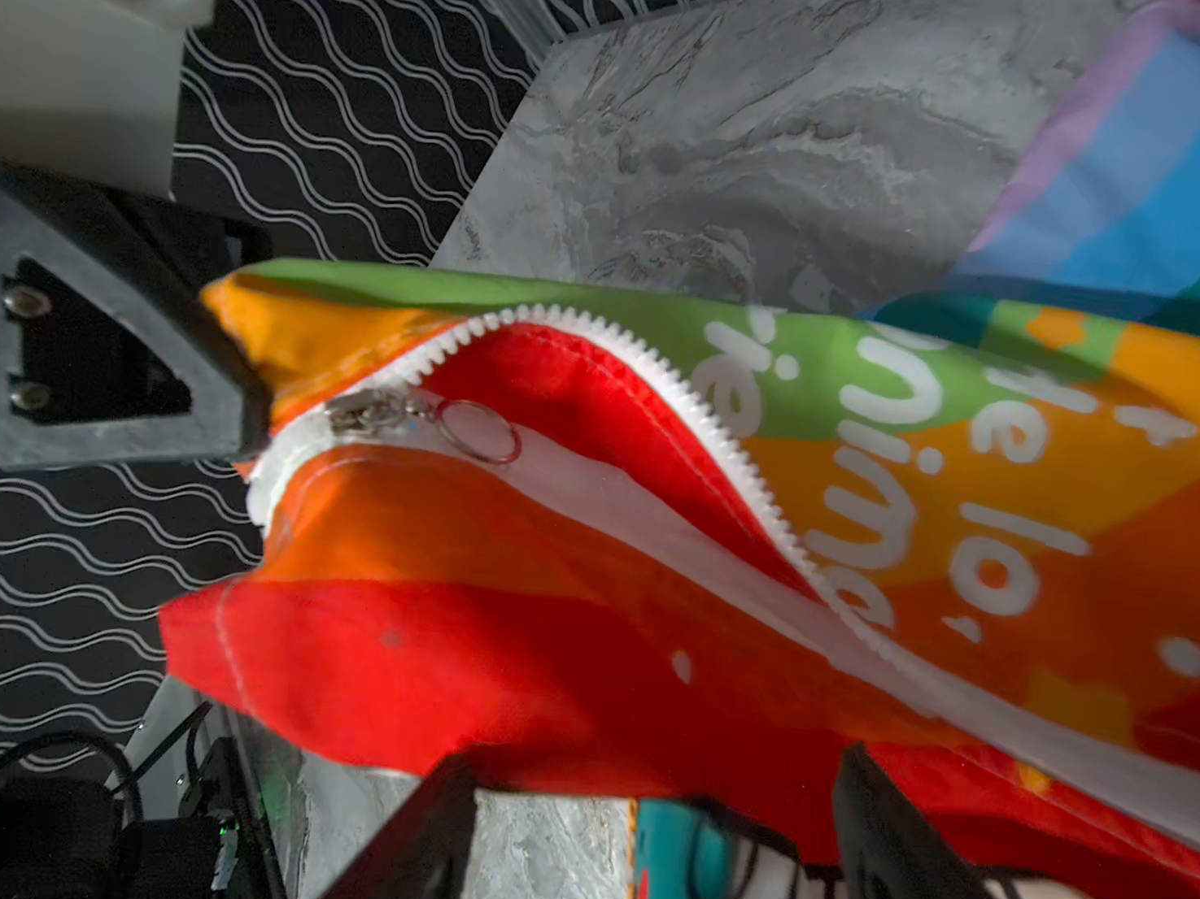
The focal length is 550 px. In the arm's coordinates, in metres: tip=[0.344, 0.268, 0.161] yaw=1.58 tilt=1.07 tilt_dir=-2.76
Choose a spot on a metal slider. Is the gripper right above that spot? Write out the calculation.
Metal slider: at (372, 412)
Where the gripper would land: (645, 785)
Error right in the image ~ -0.042 m
Error up in the image ~ 0.065 m
Image right, in the arm's axes = (cos(yaw), sin(yaw)) = (cos(1.58), sin(1.58)) = (-0.009, 1.000)
Image up, in the arm's axes = (-sin(yaw), cos(yaw)) = (-1.000, -0.009)
Move = error right * image right + error up * image up = -0.042 * (-0.009, 1.000) + 0.065 * (-1.000, -0.009) = (-0.065, -0.043) m
New position = tip + move = (0.344, 0.268) + (-0.065, -0.043) = (0.279, 0.225) m
Length of the move = sqrt((-0.065)**2 + (-0.043)**2) = 0.078 m
Lined up (within 0.02 m)? 0.078 >= 0.02, so no
